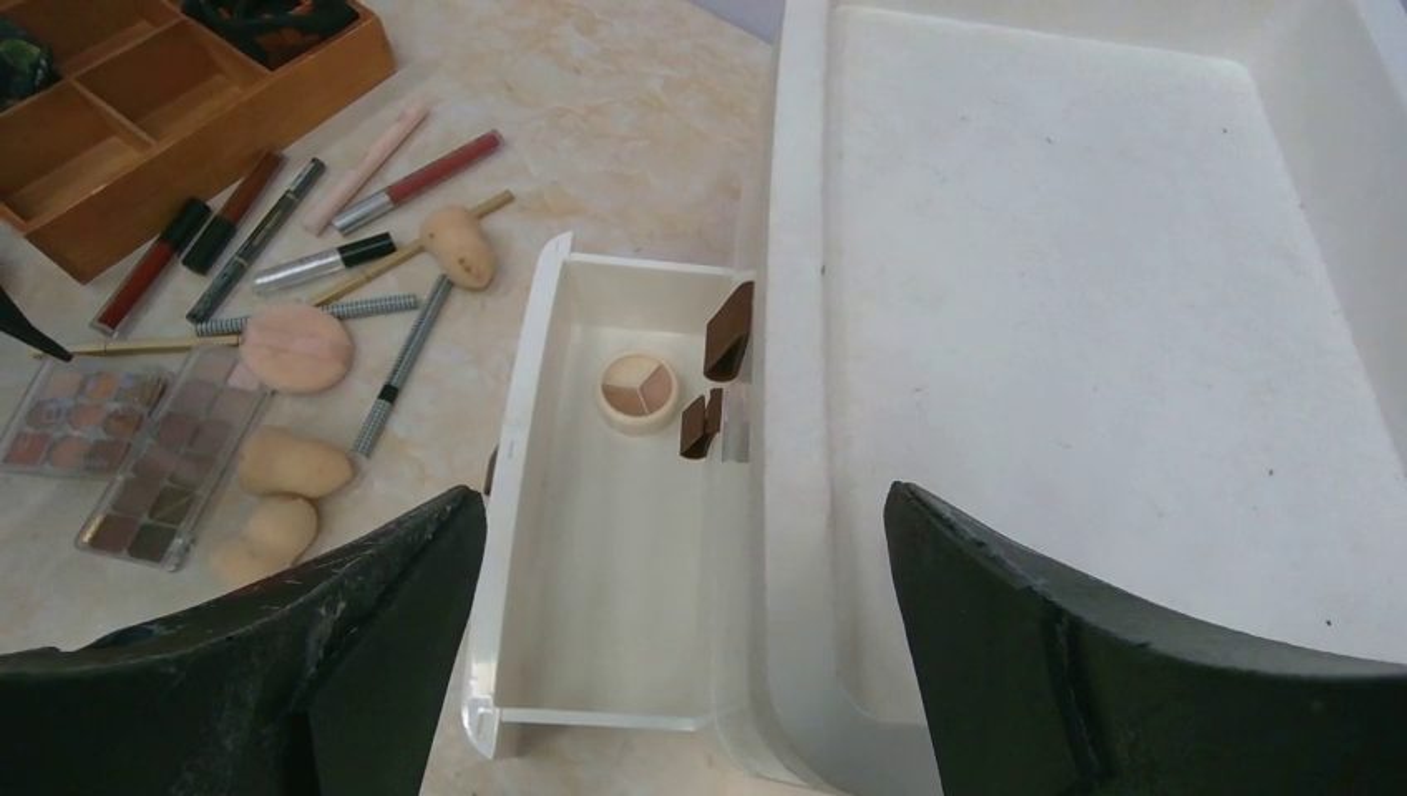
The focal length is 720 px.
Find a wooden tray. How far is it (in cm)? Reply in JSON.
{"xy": [163, 111], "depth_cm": 50.3}
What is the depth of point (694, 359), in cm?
45.9
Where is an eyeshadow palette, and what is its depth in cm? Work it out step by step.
Location: (143, 523)
Endpoints: (125, 557), (240, 365)
Span in the image = √((240 - 125)² + (557 - 365)²) = 224 px
True span ≈ 12.0 cm
Depth = focal length · true span / span in the image = 720 · 12.0 / 224 = 38.6 cm
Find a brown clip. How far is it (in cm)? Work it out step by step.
Location: (730, 324)
Endpoints: (719, 382), (735, 289)
Span in the image = √((735 - 719)² + (382 - 289)²) = 94 px
True span ≈ 3.3 cm
Depth = focal length · true span / span in the image = 720 · 3.3 / 94 = 25.3 cm
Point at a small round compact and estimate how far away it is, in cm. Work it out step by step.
Location: (637, 397)
Endpoints: (638, 354), (638, 435)
Span in the image = 435 - 354 = 81 px
True span ≈ 5.0 cm
Depth = focal length · true span / span in the image = 720 · 5.0 / 81 = 44.4 cm
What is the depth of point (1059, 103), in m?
0.251
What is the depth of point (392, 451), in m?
0.418
